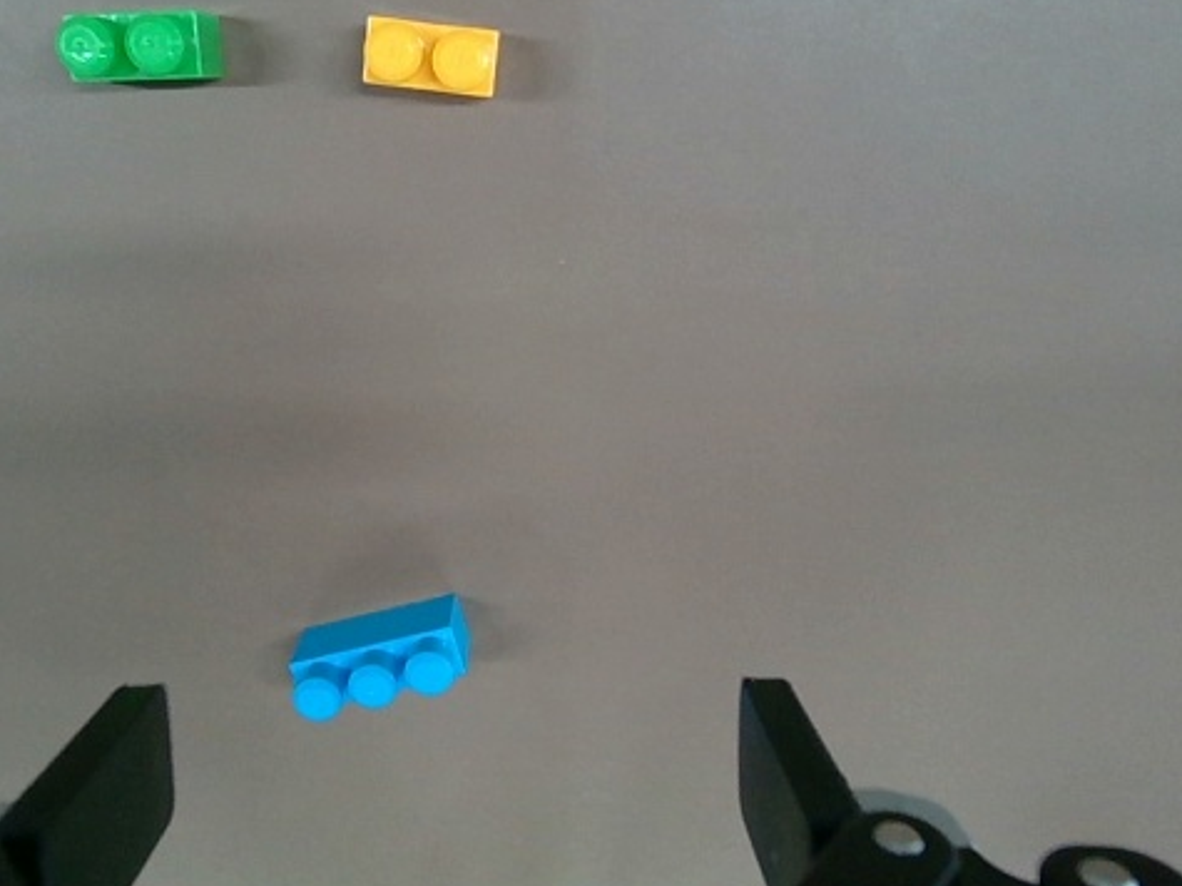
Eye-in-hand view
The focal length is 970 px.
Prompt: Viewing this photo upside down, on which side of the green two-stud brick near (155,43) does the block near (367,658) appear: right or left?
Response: left

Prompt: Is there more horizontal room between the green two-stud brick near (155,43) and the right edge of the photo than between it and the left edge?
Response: yes

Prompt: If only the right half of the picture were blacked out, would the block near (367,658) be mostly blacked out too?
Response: no

